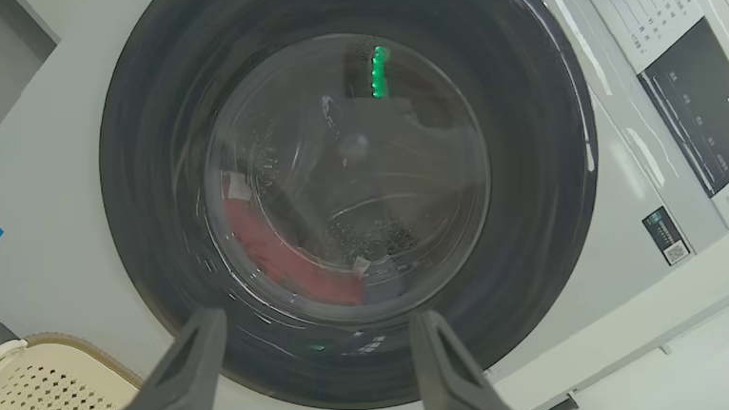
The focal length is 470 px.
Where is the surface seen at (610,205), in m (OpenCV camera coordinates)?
(0.233, 0.002, 0.464)

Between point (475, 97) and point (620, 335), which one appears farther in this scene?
point (620, 335)

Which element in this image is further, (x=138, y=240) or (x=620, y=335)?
(x=620, y=335)

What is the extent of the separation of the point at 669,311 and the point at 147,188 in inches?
45.47

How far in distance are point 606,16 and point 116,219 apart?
0.475 meters

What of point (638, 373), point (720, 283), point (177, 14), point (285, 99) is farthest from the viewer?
point (638, 373)

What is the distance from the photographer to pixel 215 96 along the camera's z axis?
451 mm

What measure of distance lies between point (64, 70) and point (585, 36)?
47.3 centimetres

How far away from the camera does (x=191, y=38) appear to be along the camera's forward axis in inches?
16.48

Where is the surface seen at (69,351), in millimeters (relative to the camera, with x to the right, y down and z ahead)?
(-304, 149, 438)

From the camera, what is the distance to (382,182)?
0.508 metres

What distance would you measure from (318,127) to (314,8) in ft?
0.372

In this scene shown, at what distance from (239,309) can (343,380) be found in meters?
0.131

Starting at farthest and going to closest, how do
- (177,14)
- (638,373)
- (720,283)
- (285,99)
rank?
(638,373), (720,283), (285,99), (177,14)

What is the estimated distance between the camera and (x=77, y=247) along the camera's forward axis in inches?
18.72

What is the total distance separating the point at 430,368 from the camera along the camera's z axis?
8.7cm

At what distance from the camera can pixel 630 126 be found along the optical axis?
1.465ft

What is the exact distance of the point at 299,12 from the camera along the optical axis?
43.3 cm

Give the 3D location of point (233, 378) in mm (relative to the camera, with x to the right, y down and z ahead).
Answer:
(-140, 185, 468)

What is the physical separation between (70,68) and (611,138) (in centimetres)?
50.7

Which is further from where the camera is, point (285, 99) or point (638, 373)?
point (638, 373)

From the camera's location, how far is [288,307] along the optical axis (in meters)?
0.494

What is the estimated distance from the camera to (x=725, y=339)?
282.5cm
